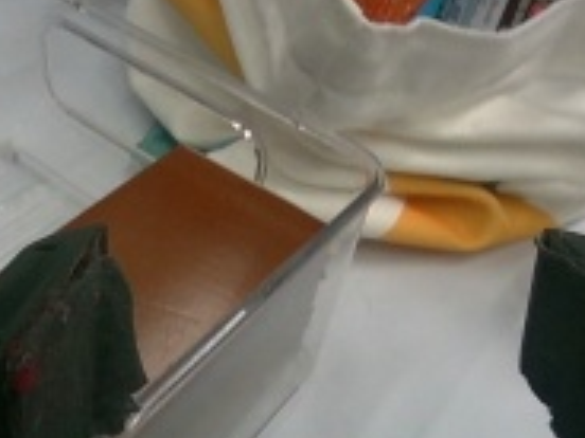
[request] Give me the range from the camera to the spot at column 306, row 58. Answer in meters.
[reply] Roughly 0.19 meters.
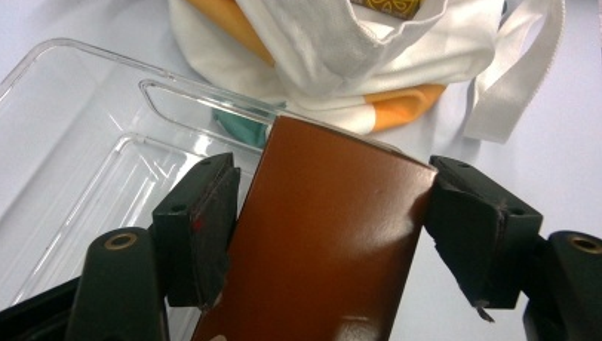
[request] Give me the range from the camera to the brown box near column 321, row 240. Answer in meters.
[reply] Roughly 0.08 meters.
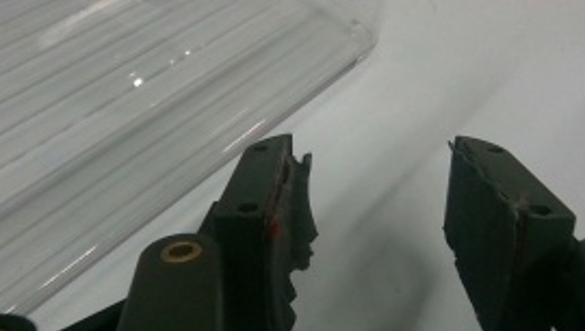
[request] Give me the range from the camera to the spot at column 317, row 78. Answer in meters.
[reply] Roughly 0.15 meters.
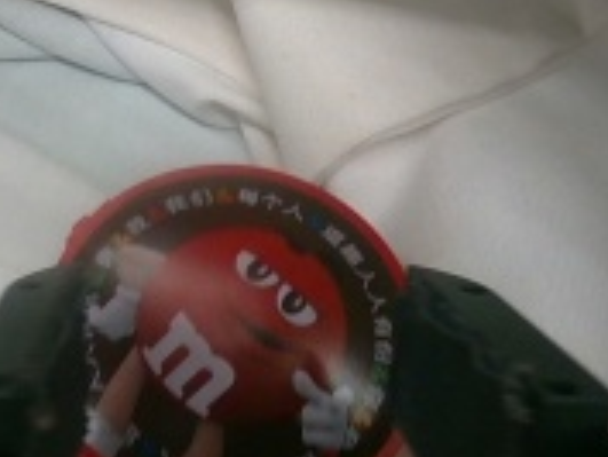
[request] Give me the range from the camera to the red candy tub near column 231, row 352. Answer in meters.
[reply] Roughly 0.13 meters.
